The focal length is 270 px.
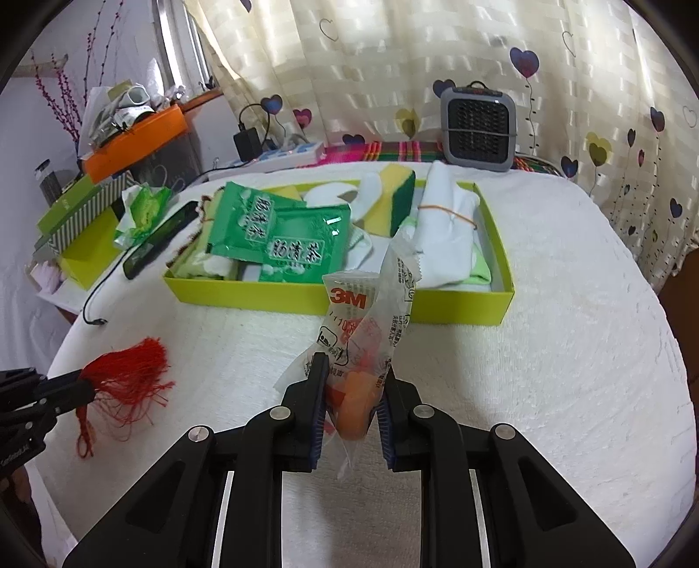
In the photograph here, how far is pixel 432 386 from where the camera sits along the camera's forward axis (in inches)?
5.65

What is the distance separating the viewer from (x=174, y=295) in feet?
0.784

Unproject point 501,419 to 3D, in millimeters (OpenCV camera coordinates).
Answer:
(86, 71, 120)

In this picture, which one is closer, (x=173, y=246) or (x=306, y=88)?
(x=173, y=246)

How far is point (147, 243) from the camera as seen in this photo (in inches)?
12.79

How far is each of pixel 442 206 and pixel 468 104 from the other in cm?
25.4

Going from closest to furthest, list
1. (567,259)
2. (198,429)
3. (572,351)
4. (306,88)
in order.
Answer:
(198,429) < (572,351) < (567,259) < (306,88)

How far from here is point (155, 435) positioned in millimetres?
137

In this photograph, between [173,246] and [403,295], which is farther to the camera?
[173,246]

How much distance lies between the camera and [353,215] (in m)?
0.214

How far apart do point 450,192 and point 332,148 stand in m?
0.404

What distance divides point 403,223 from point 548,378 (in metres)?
0.169

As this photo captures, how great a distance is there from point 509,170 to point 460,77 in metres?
0.203

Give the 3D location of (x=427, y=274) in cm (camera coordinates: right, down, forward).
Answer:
(5.3, -1.3, 17.3)

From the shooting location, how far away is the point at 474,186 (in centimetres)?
22.9

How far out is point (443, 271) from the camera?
0.553ft

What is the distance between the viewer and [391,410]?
80 millimetres
